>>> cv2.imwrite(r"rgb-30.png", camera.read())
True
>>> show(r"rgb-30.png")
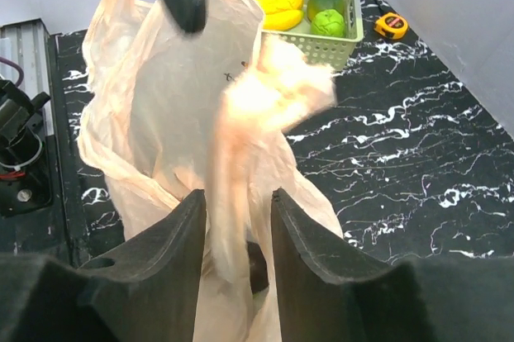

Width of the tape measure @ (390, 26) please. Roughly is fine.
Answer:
about 6 cm
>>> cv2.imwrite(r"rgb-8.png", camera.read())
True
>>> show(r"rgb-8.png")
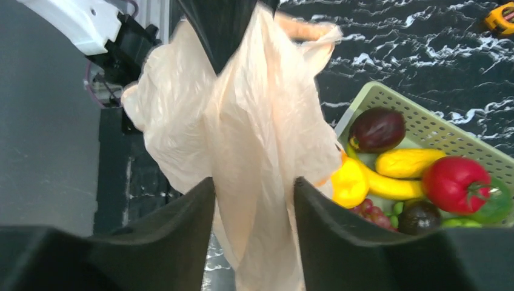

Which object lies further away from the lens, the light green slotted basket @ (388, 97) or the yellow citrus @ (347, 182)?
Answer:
the light green slotted basket
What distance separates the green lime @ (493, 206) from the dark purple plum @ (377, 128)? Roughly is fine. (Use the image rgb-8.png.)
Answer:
about 20 cm
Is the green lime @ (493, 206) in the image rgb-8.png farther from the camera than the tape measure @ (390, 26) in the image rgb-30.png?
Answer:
no
